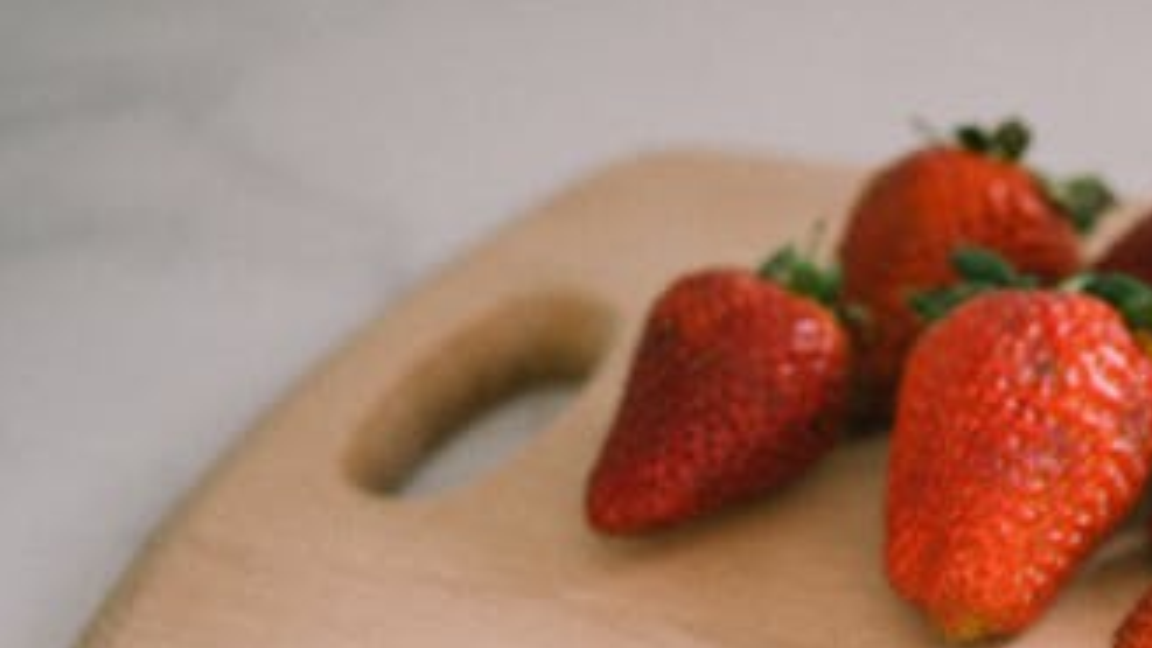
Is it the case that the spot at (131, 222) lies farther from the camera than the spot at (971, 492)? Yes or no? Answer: Yes
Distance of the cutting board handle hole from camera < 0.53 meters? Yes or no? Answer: No
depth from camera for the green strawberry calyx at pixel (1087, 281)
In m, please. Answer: 0.633 meters
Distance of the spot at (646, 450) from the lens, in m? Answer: 0.641 meters
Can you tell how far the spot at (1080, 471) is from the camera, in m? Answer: 0.614 meters
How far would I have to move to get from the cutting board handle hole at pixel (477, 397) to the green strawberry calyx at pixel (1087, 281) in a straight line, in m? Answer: 0.123 meters
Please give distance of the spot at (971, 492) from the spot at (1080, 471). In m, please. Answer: 0.015 meters
